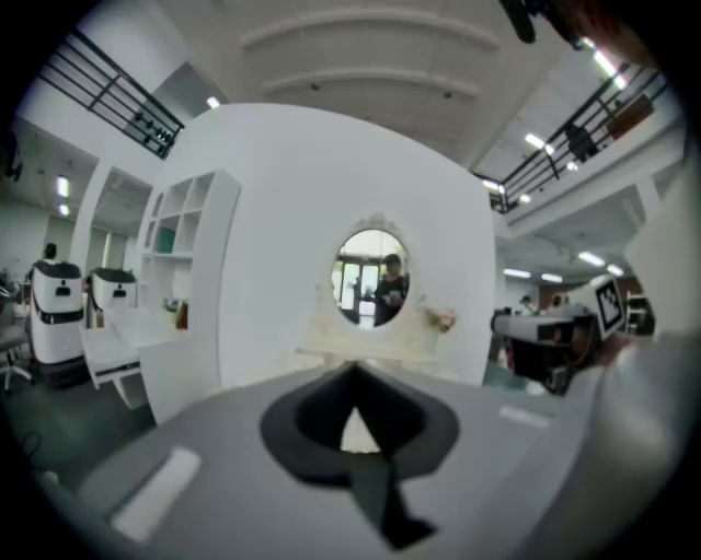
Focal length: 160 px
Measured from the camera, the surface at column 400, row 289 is 92 cm away.
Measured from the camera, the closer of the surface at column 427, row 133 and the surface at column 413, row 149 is the surface at column 413, row 149.
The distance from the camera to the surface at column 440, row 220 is 92 cm.
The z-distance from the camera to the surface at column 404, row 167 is 96 cm.
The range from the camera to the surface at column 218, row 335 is 99 cm.
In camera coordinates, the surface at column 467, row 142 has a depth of 234 cm.
